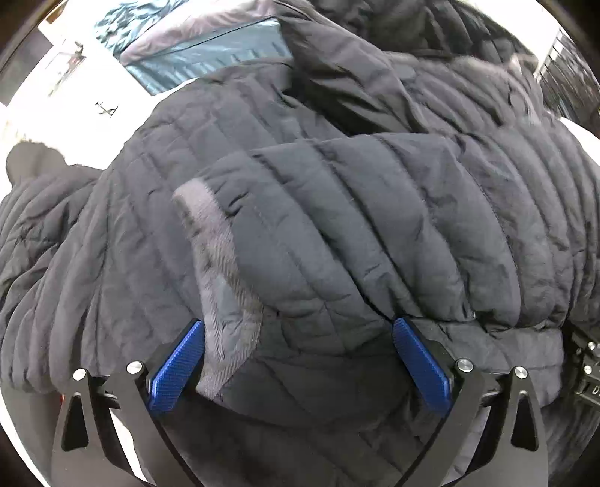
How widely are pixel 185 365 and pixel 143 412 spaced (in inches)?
1.39

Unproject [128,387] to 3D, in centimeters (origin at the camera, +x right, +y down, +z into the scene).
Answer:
(-5.3, 4.3, 4.8)

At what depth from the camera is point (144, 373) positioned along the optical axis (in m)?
0.059

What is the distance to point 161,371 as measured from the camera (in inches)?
2.44

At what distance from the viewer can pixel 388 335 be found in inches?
3.48

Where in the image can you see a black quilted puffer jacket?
[338, 210]

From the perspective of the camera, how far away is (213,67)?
73.4 centimetres

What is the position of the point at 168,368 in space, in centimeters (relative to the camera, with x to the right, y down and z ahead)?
(-4.6, 4.1, 6.5)

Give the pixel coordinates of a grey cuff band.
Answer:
[221,277]

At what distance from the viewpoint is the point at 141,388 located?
5.3cm

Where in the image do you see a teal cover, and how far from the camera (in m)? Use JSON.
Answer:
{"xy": [210, 64], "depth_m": 0.713}

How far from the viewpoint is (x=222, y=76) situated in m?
0.127

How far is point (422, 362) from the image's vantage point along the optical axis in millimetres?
68

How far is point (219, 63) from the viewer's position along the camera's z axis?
0.702 meters

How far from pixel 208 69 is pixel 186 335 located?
1161 millimetres

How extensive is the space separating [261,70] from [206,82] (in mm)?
43

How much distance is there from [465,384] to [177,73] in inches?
54.43
